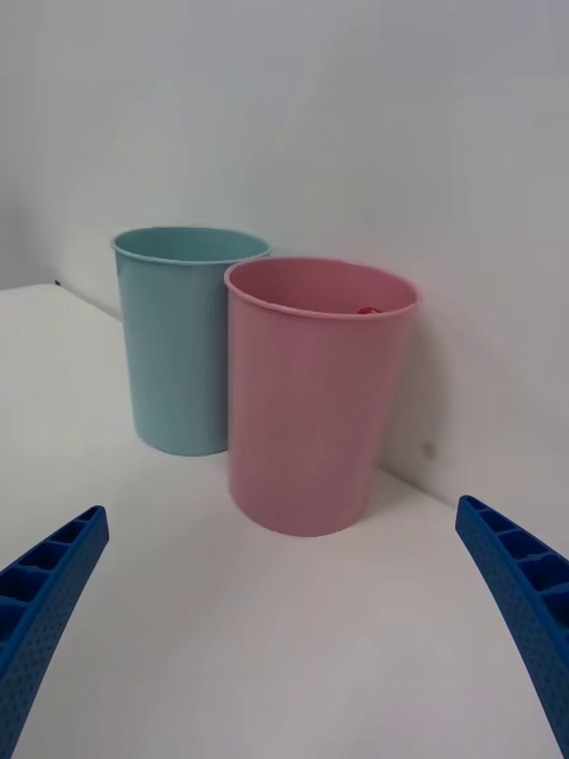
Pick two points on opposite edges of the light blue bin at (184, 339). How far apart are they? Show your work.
Physical size ≈ 26.6 cm
Edges: (190, 228), (190, 455)
Apparent size = 455 - 228 = 227 px
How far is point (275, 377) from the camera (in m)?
0.362
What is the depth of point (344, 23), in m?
0.402
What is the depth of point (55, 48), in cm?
72.3
